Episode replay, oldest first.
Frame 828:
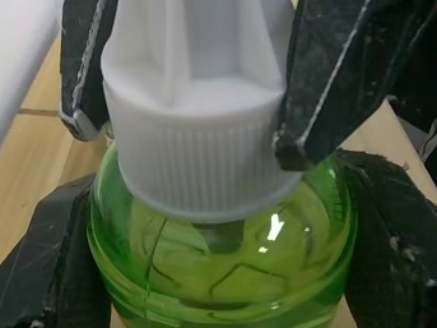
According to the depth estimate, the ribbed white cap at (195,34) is 57 mm from the camera.
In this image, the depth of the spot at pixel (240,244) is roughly 68 mm.
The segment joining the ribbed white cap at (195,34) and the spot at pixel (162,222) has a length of 26 mm.
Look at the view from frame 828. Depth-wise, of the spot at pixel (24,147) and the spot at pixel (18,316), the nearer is the spot at pixel (18,316).
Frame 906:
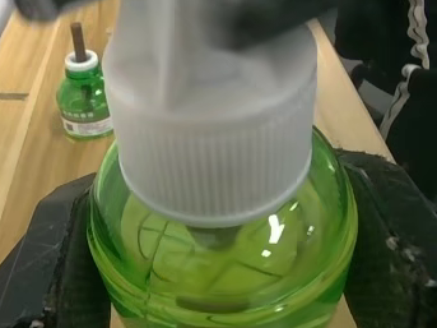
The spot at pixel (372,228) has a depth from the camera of 74 mm.
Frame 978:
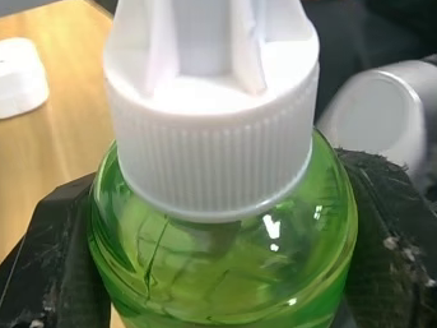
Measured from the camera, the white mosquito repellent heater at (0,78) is 356 mm away.
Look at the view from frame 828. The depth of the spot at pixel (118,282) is 72 mm.
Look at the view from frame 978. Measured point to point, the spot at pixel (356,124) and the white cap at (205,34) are 273 mm apart.
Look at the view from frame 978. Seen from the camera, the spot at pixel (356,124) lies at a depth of 317 mm.
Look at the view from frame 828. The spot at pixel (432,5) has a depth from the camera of 71 mm.
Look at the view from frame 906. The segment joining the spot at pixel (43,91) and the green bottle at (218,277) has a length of 334 mm.
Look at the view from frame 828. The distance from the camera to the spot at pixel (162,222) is 68 mm.
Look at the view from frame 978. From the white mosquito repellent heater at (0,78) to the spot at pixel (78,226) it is 324 mm.
